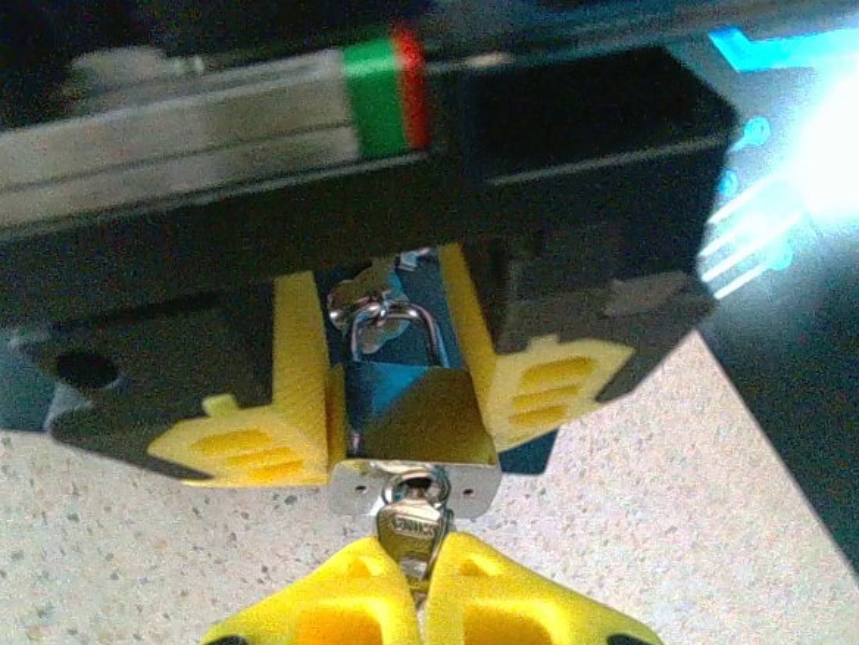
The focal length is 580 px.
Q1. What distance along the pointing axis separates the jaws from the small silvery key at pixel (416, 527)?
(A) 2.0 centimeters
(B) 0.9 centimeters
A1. B

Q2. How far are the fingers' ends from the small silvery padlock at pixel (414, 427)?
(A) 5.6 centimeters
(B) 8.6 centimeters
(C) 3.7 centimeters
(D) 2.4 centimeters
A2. D

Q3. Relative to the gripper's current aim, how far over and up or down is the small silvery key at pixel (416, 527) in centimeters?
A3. 0.1 centimeters to the left and 0.1 centimeters up

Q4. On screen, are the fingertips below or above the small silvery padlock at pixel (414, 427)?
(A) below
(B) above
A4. A

